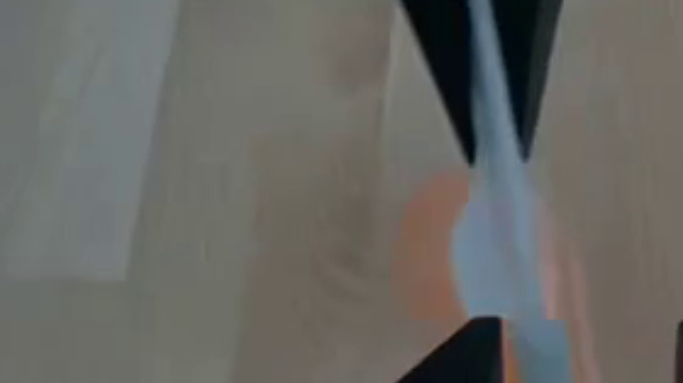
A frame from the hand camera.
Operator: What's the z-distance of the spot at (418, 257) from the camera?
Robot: 287mm
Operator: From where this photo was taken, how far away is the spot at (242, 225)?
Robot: 301mm
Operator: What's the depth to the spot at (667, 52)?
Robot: 299mm
